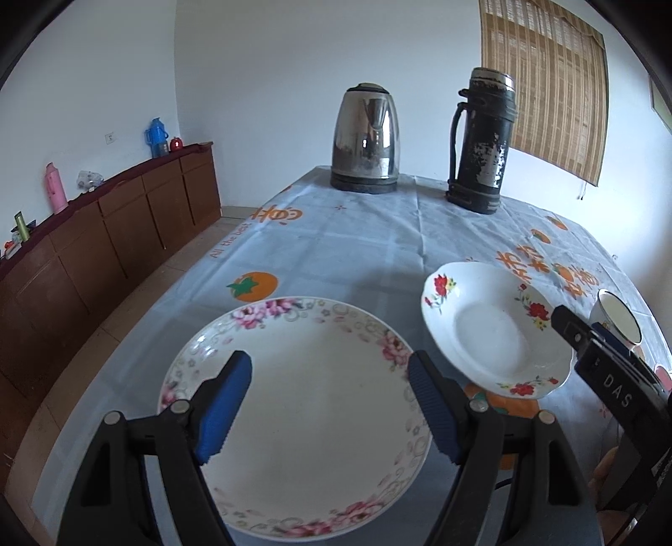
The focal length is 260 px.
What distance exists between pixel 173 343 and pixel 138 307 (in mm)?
1628

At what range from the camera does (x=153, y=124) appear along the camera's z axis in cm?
152.3

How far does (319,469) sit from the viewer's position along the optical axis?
0.134m

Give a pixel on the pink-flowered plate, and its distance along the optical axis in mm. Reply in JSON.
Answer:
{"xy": [303, 420], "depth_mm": 162}

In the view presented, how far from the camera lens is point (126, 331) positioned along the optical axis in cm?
122.4

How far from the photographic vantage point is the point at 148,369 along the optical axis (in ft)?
0.612

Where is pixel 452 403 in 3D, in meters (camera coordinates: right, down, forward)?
(0.042, 0.039, 0.073)

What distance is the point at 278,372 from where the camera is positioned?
7.48 inches

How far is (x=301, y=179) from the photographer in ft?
1.977

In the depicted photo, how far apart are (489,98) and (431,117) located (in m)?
1.314

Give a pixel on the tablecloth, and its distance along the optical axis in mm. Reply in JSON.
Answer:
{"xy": [336, 252], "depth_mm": 334}

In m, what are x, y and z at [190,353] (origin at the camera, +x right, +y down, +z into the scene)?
(-0.101, 0.049, 0.165)

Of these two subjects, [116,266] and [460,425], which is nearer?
[460,425]

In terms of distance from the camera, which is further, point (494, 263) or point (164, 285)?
point (164, 285)

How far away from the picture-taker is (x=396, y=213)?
438 mm

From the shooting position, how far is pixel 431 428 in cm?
8.1

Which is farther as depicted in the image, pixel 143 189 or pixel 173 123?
pixel 173 123

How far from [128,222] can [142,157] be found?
816 millimetres

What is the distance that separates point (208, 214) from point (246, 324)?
236.8 centimetres
